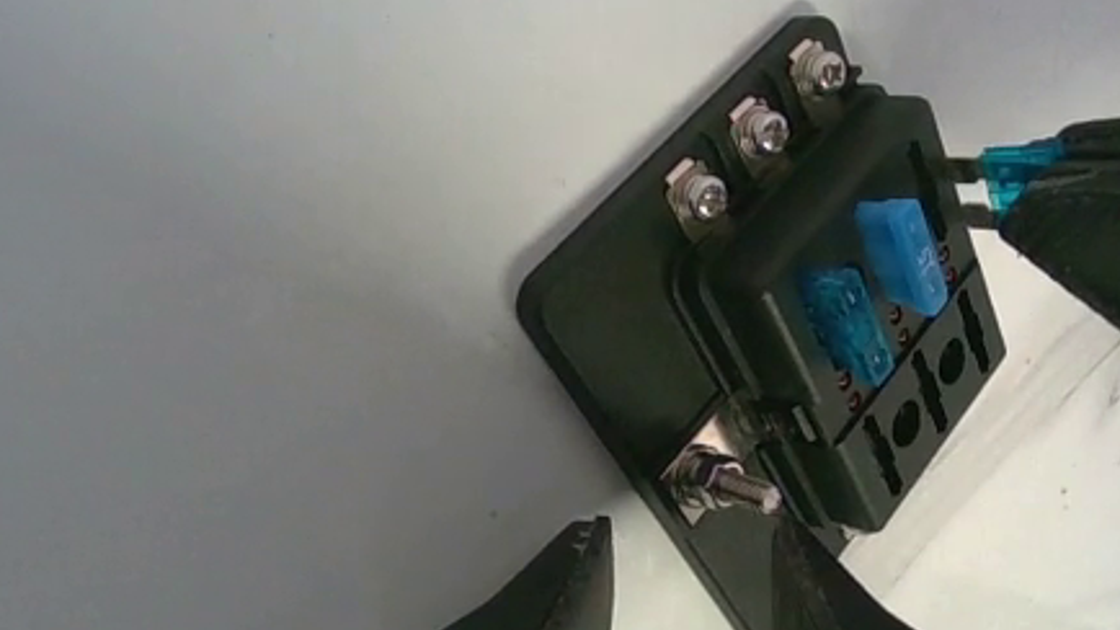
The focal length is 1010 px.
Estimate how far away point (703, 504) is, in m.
0.157
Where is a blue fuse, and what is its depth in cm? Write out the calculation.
Pixel: (891, 225)
Edge pixels: (885, 202), (921, 312)
Apparent size = √((921 − 885)² + (312 − 202)²) = 116 px
True size ≈ 1.7 cm
Distance from the camera = focal length × true size ÷ apparent size = 1010 × 1.7 ÷ 116 = 14.8 cm
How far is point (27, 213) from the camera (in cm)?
9.3
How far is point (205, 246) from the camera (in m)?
0.105
